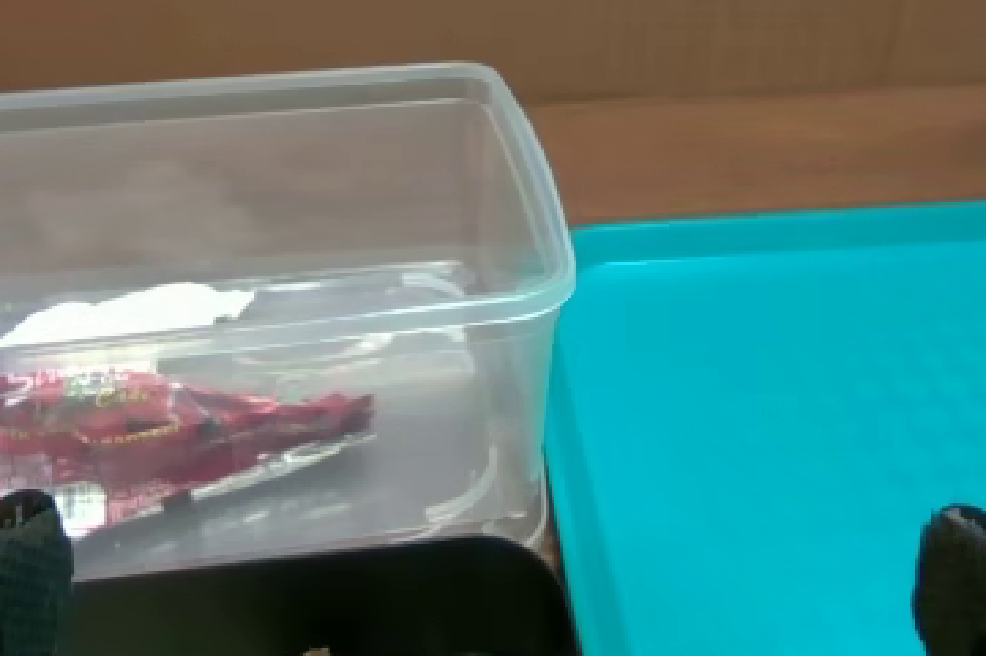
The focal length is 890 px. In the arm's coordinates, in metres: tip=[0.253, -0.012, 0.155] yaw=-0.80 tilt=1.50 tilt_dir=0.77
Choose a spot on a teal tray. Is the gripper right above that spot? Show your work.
Teal tray: at (837, 373)
Going straight down, the gripper lands: below the picture
Offset right in the picture: about 0.138 m
Offset up in the picture: about 0.218 m
Picture right, in the arm's axes = (cos(yaw), sin(yaw)) = (cos(-0.80), sin(-0.80)) = (0.697, -0.717)
Picture up, in the arm's axes = (-sin(yaw), cos(yaw)) = (0.717, 0.697)
Move = offset right * picture right + offset up * picture up = 0.138 * (0.697, -0.717) + 0.218 * (0.717, 0.697) = (0.252, 0.053) m
New position = tip + move = (0.253, -0.012) + (0.252, 0.053) = (0.505, 0.041) m
Length of the move = sqrt(0.252^2 + 0.053^2) = 0.258 m
Lined up (within 0.02 m)? 0.258 >= 0.02, so no
